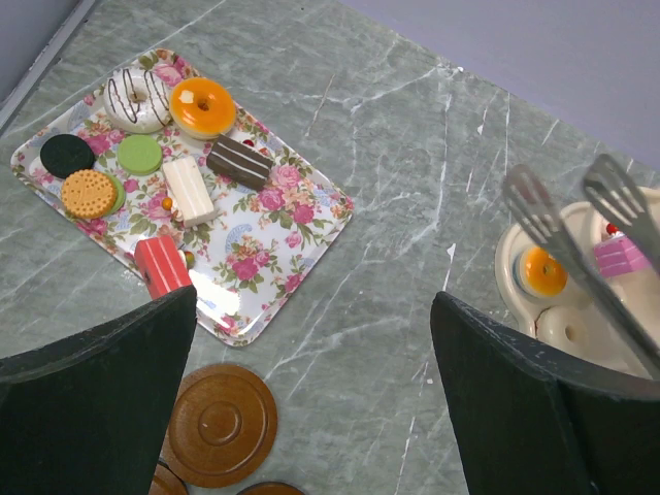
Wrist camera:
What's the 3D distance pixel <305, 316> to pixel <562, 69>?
0.492 meters
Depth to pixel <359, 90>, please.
0.535 meters
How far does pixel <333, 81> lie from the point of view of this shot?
0.527 meters
